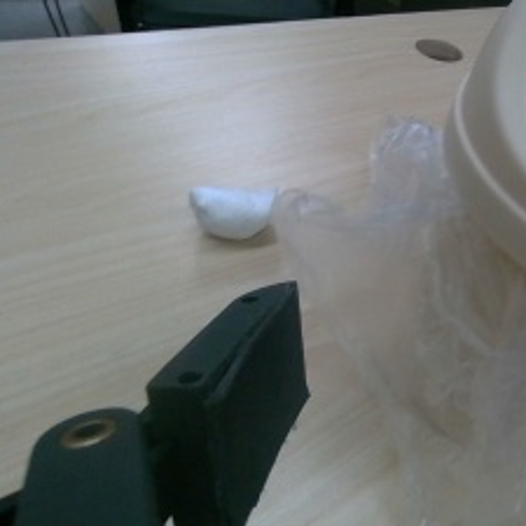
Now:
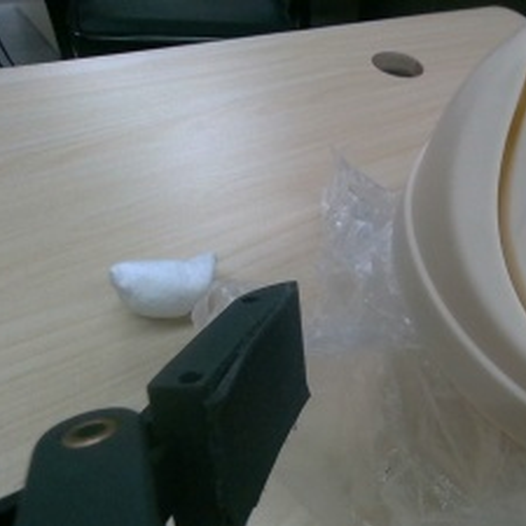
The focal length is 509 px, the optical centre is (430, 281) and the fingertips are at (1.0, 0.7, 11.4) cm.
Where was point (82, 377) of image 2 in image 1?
[164, 280]
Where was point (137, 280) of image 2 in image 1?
[213, 201]
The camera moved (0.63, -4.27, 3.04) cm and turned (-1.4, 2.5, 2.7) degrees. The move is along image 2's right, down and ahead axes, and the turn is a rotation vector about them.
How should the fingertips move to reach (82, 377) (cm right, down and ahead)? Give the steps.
In image 1: (164, 280)
Lens distortion: small
Without the rotation = (164, 280) rotated by (1.4, -2.5, -2.7) degrees = (135, 281)
Disparity in y = 281 - 377 = -96 px
Pixels from centre = 281 - 281 = 0 px
Depth = (focal length * move down - pixels from centre * move ahead) / disparity = (509 * (-4.27) - 0 * 3.04) / (-96) = (-2173.43 - 0) / (-96) = -2173.43 / (-96) = 22.6 cm
Right of the camera ≈ -15.6 cm
Down from the camera ≈ 4.3 cm
From the fingertips = (right, down, depth) - fingertips = (-15.6, 4.3, 22.6) - (1.0, 0.7, 11.4) = (-16.6, 3.6, 11.2) cm
Is that point where the fingertips would close? no
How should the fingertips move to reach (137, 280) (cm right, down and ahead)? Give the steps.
In image 1: (213, 201)
Lens distortion: small
Without the rotation = (213, 201) rotated by (1.4, -2.5, -2.7) degrees = (181, 198)
Disparity in y = 198 - 280 = -82 px
Pixels from centre = 198 - 281 = -83 px
Depth = (focal length * move down - pixels from centre * move ahead) / disparity = (509 * (-4.27) - (-83) * 3.04) / (-82) = (-2173.43 - (-252.32)) / (-82) = -1921.11 / (-82) = 23.4 cm
Right of the camera = (x - centre x) * depth / focal length = (137 - 430) * 23.4 / 509 = -13.5 cm
Down from the camera = (y - centre y) * depth / focal length = (280 - 281) * 23.4 / 509 = 0.0 cm
From the fingertips = (right, down, depth) - fingertips = (-13.5, 0.0, 23.4) - (1.0, 0.7, 11.4) = (-14.5, -0.7, 12.0) cm
Is that point where the fingertips would close? no
